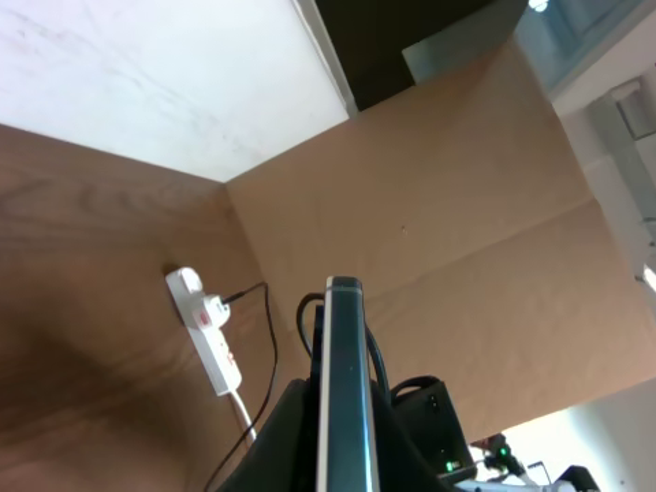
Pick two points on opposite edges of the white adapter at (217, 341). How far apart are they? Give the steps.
Physical span ≈ 20.5 cm
Endpoints: (184, 268), (238, 386)
Span in the image = √((238 - 184)² + (386 - 268)²) = 130 px
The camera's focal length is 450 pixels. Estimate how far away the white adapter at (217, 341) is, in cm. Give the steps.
Distance from the camera = focal length × physical span / span in the image = 450 × 20.5 / 130 = 71.0 cm
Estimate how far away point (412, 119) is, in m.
1.020
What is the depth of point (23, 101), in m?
0.479
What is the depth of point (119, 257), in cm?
60.0
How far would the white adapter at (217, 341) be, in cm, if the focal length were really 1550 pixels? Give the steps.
Distance from the camera = focal length × physical span / span in the image = 1550 × 20.5 / 130 = 244.4 cm
